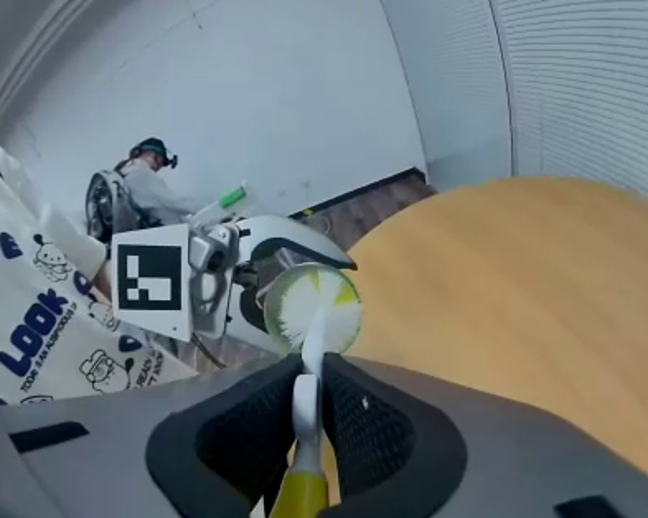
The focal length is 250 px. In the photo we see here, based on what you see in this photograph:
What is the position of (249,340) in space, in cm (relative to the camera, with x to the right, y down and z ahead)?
(-6.6, 7.5, 21.7)

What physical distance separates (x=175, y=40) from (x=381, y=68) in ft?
5.549

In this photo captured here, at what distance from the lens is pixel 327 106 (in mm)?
1759

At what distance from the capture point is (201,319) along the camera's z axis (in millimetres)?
209

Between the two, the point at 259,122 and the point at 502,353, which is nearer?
the point at 502,353

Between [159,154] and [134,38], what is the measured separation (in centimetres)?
118.5

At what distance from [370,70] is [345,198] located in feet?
3.761

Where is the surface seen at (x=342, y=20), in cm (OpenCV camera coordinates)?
(15.3, -169.9, 133.6)

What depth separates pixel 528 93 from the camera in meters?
0.645

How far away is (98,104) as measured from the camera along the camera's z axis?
5.286ft

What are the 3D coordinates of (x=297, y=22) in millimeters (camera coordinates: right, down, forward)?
(-175, -1725, 1361)

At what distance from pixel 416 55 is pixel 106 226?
2.199 metres

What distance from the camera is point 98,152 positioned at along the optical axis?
6.230ft

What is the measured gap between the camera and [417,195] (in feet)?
6.844

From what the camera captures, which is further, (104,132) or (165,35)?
(104,132)

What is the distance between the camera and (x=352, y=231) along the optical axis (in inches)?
80.22

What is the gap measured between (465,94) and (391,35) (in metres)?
0.884

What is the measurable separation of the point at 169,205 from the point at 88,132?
1761 millimetres

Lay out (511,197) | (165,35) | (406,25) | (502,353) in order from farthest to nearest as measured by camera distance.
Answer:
(165,35)
(406,25)
(511,197)
(502,353)

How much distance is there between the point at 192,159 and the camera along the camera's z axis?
2.006m

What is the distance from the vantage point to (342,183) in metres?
2.204

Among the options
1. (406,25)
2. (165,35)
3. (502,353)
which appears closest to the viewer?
(502,353)

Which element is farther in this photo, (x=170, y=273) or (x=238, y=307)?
(x=238, y=307)
